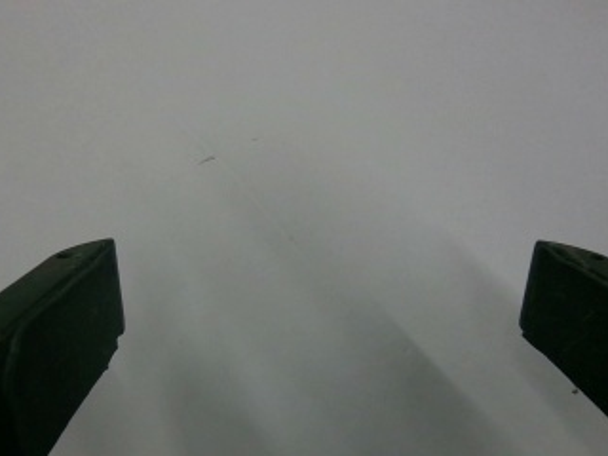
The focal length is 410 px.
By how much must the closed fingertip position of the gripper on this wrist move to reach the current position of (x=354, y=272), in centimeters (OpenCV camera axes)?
(1.2, 0.5, 1.6)

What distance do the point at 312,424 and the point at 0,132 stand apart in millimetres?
144

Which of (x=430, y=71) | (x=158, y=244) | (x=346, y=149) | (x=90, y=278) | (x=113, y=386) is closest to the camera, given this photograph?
(x=90, y=278)

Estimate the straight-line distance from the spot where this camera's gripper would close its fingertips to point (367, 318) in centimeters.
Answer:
2.5

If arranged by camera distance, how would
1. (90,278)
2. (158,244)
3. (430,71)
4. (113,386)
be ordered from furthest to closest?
(430,71)
(158,244)
(113,386)
(90,278)

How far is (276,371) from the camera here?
4.41 inches

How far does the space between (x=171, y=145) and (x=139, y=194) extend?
0.023 meters

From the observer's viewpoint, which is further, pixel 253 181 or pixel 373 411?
pixel 253 181

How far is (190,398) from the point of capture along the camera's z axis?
0.107 meters

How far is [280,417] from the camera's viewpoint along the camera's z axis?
0.106 meters

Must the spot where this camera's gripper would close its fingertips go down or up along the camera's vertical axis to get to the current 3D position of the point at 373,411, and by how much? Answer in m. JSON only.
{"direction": "down", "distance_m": 0.040}

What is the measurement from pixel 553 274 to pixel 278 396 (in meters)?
0.071

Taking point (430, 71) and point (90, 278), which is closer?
point (90, 278)

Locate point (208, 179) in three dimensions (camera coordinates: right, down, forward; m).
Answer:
(-0.033, -0.017, 0.141)

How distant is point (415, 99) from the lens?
0.559ft

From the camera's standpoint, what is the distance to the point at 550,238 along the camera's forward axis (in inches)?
5.60

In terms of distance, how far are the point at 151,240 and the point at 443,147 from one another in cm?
11.1

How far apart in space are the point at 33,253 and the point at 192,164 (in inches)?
2.25

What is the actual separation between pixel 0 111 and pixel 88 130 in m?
0.034

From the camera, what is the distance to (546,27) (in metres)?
0.205

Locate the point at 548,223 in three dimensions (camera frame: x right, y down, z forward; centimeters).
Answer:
(8.4, -0.2, 14.6)

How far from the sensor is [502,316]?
0.127m

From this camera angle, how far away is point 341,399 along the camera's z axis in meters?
0.110

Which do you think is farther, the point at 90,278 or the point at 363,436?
the point at 363,436

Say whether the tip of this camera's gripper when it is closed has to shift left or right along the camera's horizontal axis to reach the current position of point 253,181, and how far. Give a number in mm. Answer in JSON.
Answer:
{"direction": "left", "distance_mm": 21}

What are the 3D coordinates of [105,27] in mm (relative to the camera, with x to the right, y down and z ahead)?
(-86, -87, 174)

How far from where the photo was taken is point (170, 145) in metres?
0.146
